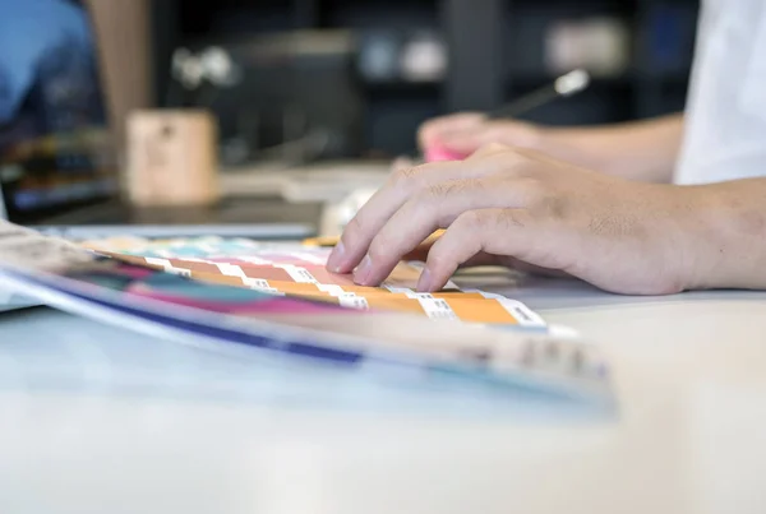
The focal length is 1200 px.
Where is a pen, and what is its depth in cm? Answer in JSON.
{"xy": [524, 106], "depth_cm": 72.9}
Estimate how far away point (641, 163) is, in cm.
68.8
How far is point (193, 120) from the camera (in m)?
0.679
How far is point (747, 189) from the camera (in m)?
0.414
